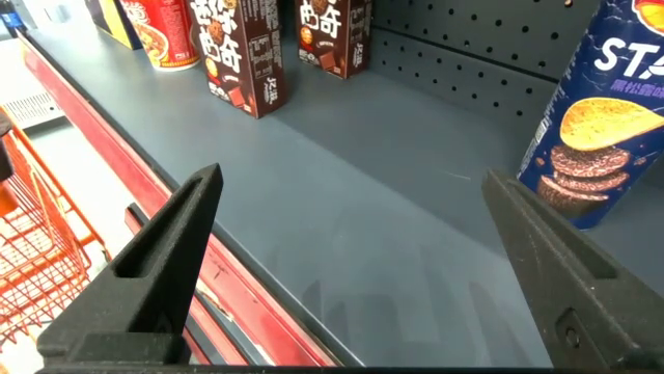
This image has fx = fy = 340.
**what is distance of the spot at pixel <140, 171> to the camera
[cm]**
28.9 centimeters

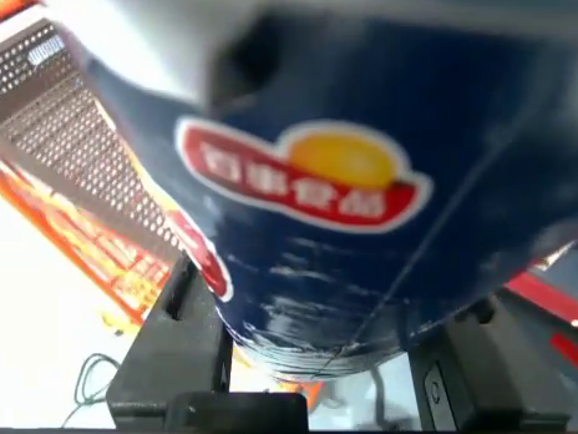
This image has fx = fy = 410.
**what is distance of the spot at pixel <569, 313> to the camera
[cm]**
67.0 centimeters

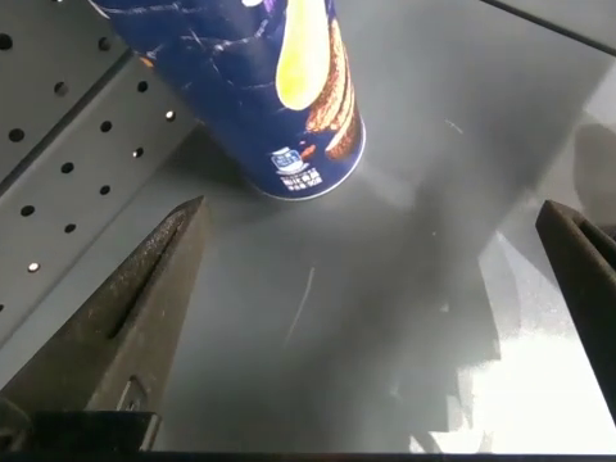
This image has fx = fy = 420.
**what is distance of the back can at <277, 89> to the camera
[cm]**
13.5 centimeters

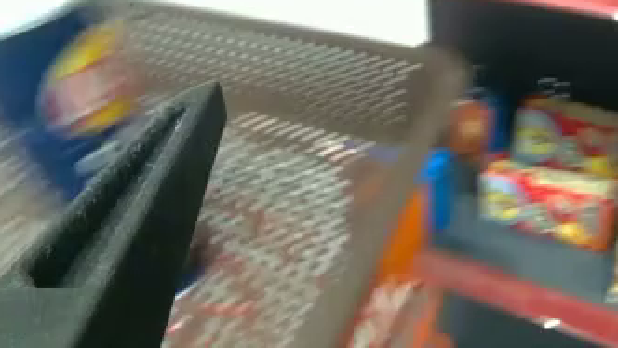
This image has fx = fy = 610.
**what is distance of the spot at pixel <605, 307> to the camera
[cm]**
59.8 centimeters

